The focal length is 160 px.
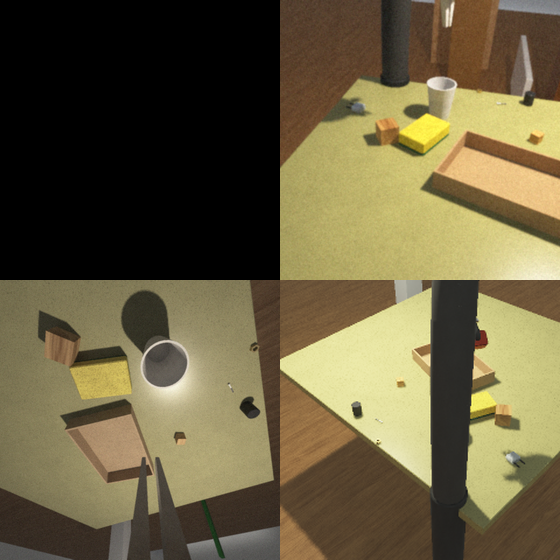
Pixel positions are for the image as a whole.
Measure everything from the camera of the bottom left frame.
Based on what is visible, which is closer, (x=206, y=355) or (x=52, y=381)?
(x=206, y=355)

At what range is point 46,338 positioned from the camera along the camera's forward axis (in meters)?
0.25

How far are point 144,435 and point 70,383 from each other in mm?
229

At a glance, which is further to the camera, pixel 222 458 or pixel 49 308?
pixel 222 458

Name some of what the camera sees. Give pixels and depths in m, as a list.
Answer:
- cup (164, 362): 0.307 m
- cube (180, 439): 0.428 m
- block (61, 346): 0.257 m
- cylinder (249, 410): 0.363 m
- bolt (231, 389): 0.360 m
- tray (112, 443): 0.459 m

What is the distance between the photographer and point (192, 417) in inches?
16.22

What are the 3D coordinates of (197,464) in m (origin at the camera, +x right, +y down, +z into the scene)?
(0.195, 0.151, 0.538)

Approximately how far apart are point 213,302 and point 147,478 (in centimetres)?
52.9

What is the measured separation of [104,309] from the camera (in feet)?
0.86

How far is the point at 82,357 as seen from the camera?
1.018 feet

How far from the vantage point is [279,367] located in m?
1.12

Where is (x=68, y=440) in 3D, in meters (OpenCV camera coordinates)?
(-0.205, 0.059, 0.450)

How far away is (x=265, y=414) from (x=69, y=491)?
70.9 cm

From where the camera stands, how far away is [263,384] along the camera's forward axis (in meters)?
1.20

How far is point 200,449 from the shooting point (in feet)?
1.61

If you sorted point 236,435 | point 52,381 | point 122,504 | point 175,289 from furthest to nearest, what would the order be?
point 122,504 → point 236,435 → point 52,381 → point 175,289

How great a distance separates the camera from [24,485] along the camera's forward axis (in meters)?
0.59
